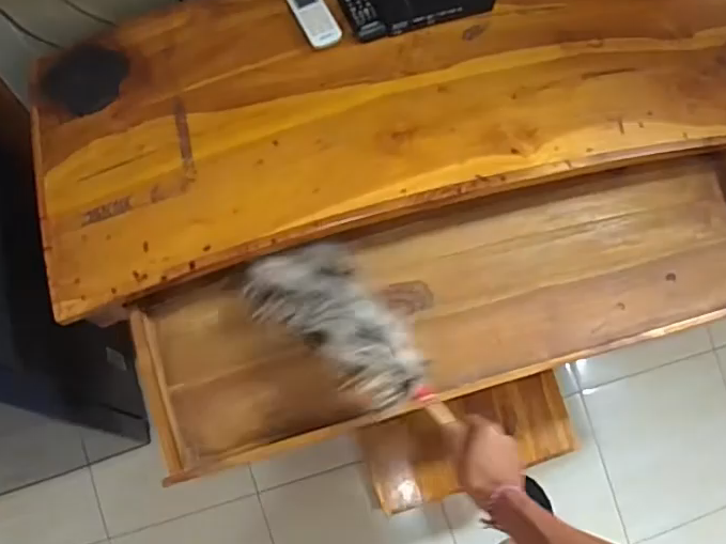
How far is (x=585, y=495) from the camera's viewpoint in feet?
4.590

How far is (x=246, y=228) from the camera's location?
85.8 centimetres

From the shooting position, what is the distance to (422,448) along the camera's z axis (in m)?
1.072

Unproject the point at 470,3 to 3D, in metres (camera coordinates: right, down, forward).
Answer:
(0.145, -0.418, 0.943)

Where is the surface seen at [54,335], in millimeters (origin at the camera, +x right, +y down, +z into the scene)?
(-587, 91, 1143)

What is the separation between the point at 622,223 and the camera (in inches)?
38.79

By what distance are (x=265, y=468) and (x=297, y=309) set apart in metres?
0.742

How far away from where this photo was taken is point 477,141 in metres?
0.893

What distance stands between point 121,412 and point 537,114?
1045mm

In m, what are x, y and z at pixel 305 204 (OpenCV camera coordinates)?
(-0.076, -0.090, 0.868)

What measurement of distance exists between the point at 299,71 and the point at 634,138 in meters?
0.493

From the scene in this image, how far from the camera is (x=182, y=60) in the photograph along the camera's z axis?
0.935m

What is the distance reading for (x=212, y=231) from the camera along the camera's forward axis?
2.817 ft

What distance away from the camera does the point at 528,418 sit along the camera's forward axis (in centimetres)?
112.5

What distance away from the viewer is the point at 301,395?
87.4cm
